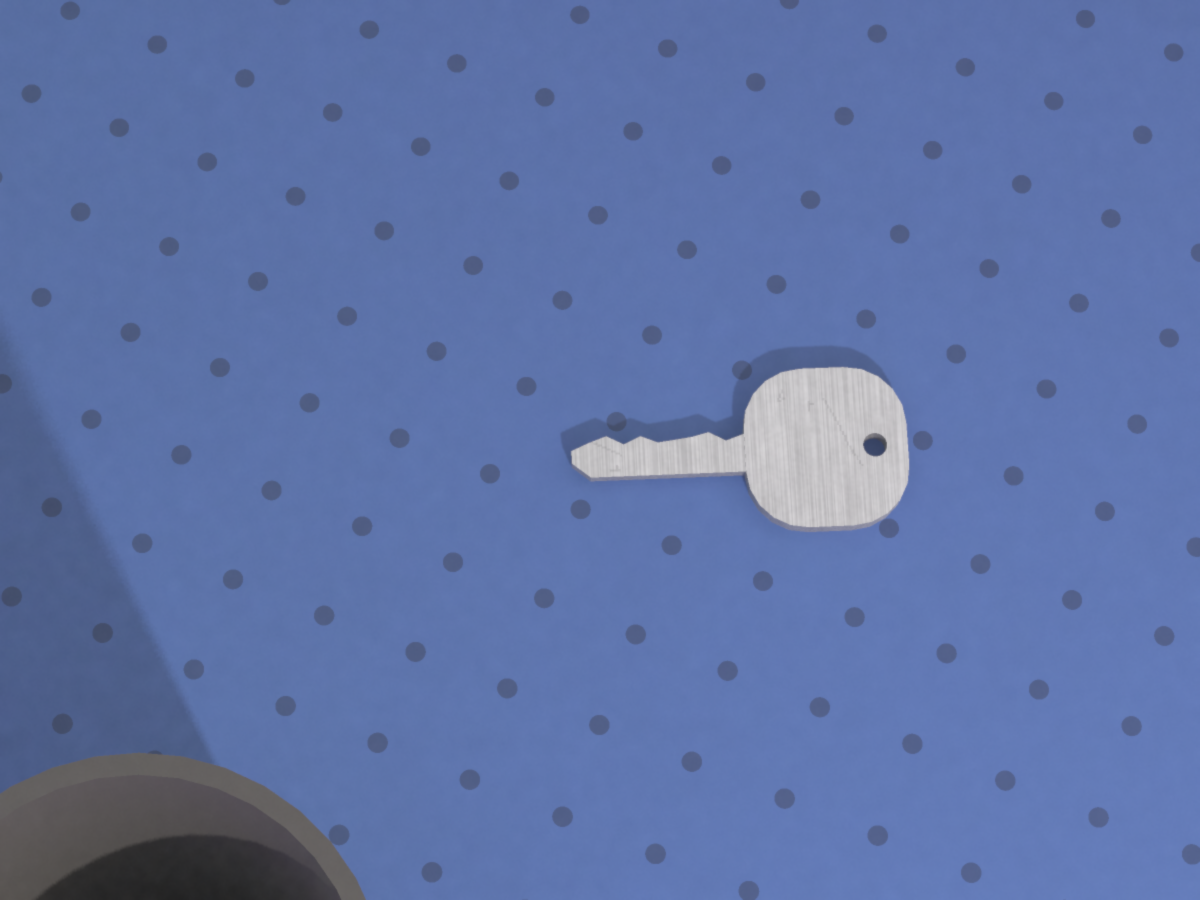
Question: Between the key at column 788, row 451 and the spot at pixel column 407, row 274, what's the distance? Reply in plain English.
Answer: Straight line: 0.071 meters.

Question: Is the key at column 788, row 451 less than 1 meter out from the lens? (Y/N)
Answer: Y.

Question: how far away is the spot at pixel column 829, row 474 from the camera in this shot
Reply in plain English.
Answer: Approximately 0.571 meters.

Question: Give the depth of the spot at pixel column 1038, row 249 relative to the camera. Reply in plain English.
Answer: 0.585 meters or so.

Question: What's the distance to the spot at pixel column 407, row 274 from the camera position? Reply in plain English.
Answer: Somewhere near 0.581 meters.

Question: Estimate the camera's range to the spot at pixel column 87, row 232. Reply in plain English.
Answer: It's about 0.581 meters away.

